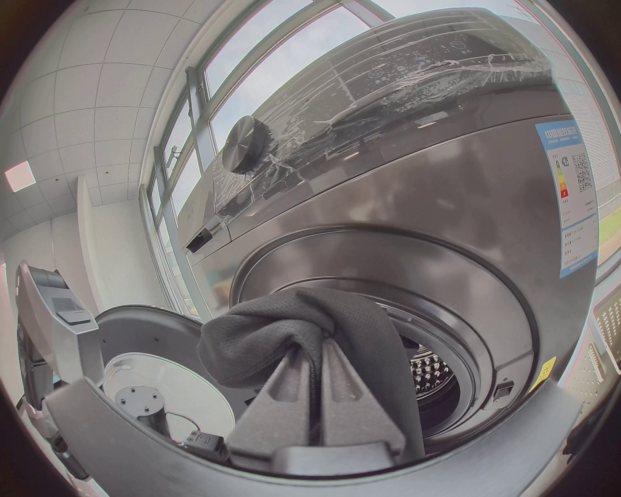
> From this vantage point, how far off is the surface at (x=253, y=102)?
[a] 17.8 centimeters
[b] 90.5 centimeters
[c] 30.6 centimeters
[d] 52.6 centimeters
[b]
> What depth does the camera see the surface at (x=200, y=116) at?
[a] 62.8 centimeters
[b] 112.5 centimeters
[b]
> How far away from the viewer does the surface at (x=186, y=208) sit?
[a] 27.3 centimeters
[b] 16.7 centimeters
[a]
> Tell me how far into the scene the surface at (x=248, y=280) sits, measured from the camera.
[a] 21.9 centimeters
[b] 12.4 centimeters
[a]
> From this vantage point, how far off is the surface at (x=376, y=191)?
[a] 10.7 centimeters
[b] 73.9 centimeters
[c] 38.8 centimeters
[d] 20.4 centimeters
[a]
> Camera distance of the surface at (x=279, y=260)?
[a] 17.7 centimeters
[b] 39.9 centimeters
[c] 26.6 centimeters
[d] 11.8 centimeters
[a]
